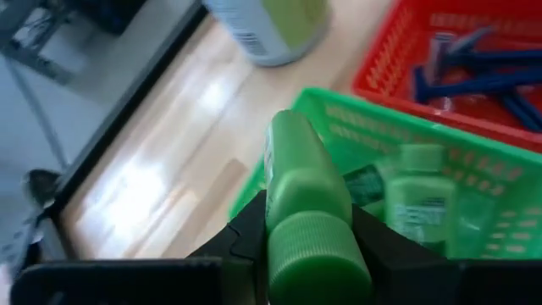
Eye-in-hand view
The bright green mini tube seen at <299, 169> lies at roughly 7.8 cm from the camera.
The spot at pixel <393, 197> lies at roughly 16.2 cm from the camera.
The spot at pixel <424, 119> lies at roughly 15.9 cm from the camera.
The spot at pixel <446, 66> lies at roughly 20.3 cm from the camera.
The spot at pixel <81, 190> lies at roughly 36.1 cm from the camera.
